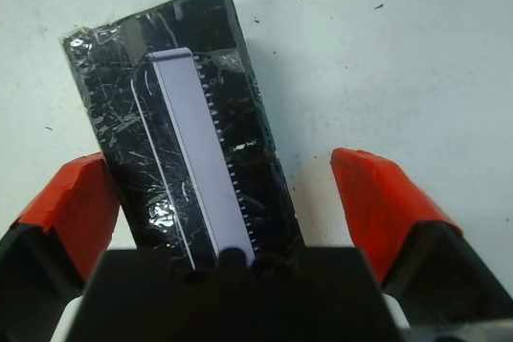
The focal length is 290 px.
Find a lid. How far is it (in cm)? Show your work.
Position in the image: (187, 126)
Opposite edges: (110, 167), (265, 115)
Size in pixels = √((265 − 110)² + (167 − 115)²) = 163 px
Physical size ≈ 5.7 cm
Distance from the camera = focal length × physical size / size in pixels = 290 × 5.7 / 163 = 10.1 cm
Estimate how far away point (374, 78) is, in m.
0.118
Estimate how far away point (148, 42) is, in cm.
9.3
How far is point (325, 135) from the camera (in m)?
0.122
